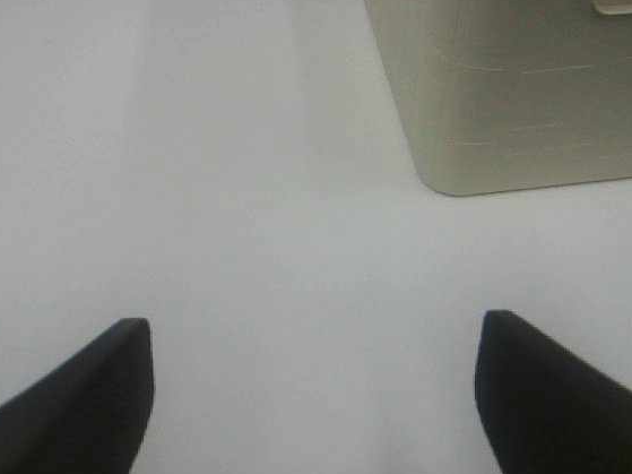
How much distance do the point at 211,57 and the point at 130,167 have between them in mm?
160

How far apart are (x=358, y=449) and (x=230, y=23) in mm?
449

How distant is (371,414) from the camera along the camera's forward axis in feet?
1.11

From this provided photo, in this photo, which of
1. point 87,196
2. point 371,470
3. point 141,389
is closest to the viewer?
point 141,389

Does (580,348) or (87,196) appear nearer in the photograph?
(580,348)

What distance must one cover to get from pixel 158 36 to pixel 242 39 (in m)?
0.09

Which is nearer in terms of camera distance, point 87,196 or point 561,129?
point 561,129

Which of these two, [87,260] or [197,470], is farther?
[87,260]

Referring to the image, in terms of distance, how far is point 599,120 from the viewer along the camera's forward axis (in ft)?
1.24

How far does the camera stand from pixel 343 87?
0.52 meters

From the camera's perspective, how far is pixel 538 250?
0.41 m

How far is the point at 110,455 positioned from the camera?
100 mm

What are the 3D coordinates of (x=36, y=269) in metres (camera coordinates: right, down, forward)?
(-0.199, 0.023, 0.405)

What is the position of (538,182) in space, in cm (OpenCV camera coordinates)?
(16.9, -4.1, 43.2)

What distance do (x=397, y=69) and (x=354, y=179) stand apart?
0.10m

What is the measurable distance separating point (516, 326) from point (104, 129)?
45.9 cm

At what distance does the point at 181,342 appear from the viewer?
369 millimetres

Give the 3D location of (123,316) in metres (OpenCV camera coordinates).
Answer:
(-0.128, 0.052, 0.380)

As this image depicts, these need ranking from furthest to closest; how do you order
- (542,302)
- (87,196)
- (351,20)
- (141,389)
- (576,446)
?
(351,20)
(87,196)
(542,302)
(141,389)
(576,446)

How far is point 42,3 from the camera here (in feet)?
2.04

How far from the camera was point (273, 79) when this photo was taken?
532mm

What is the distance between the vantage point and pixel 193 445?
0.33m

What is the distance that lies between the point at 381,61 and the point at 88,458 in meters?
0.51
